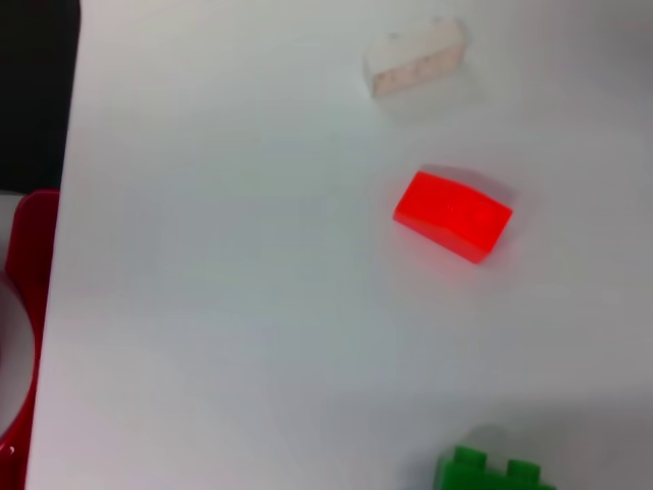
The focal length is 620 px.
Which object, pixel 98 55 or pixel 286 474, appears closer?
pixel 286 474

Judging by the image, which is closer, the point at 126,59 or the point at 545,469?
the point at 545,469

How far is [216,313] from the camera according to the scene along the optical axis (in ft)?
0.655

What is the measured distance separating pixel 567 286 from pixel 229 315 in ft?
0.355

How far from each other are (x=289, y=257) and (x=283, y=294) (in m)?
0.012

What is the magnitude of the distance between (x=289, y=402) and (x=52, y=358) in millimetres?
77

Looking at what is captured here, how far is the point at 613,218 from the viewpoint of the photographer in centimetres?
20.0

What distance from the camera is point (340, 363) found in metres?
0.195

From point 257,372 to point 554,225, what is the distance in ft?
0.348

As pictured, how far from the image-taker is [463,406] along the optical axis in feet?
0.628

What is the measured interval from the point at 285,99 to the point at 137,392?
0.108 m

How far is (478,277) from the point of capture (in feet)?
0.652

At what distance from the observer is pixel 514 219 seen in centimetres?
20.2

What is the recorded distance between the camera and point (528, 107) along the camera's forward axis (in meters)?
0.209

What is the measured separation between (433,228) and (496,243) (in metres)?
0.025

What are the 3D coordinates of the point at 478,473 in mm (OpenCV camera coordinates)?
(41, 63, 175)

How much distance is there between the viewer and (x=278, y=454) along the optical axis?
19.1 centimetres

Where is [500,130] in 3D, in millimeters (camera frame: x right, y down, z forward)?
(56, -39, 207)

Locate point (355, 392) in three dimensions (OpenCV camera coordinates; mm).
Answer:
(7, 45, 193)

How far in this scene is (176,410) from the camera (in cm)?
19.4
